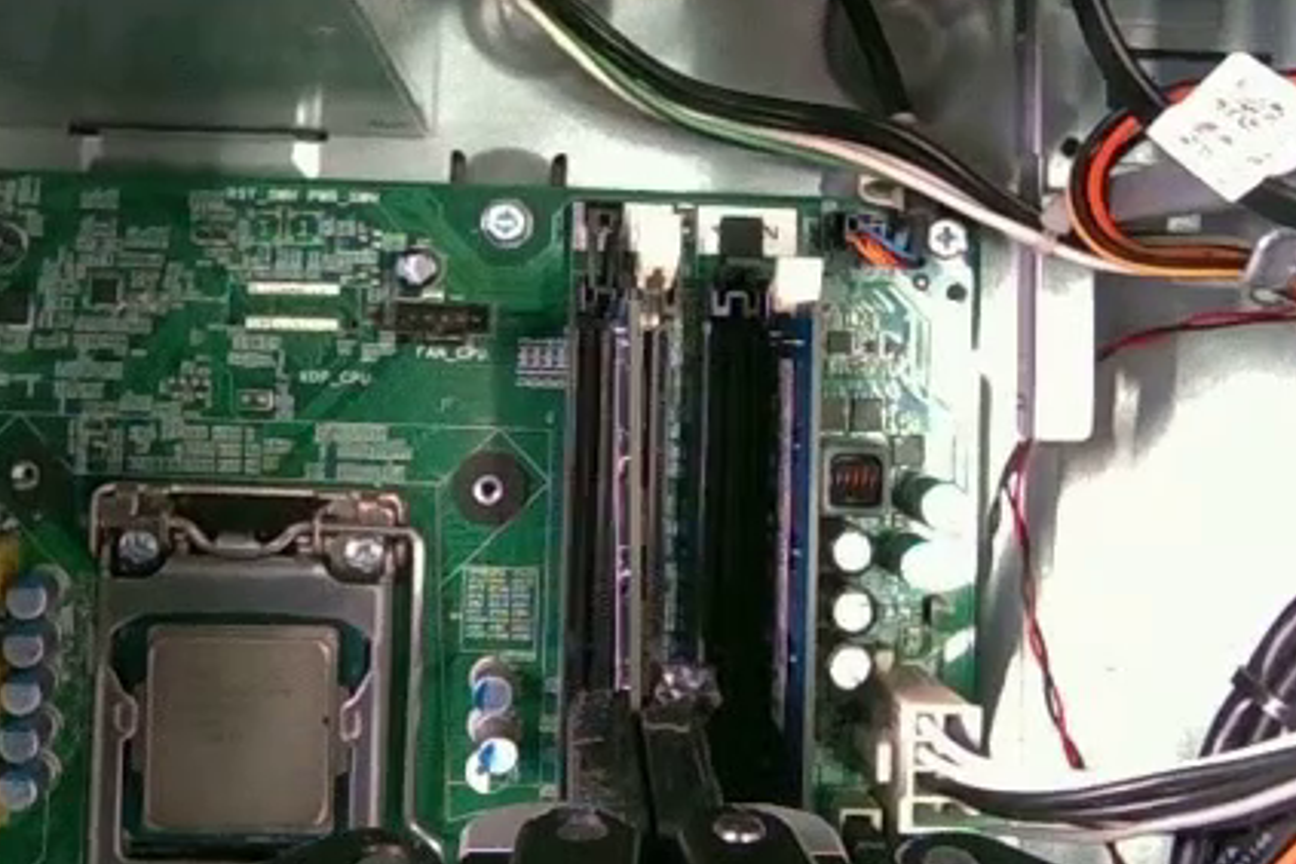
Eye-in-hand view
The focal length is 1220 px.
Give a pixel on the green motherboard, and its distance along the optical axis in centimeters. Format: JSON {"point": [286, 341], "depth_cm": 19.8}
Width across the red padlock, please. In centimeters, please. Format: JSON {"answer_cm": null}
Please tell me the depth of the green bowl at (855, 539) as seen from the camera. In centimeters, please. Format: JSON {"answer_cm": null}
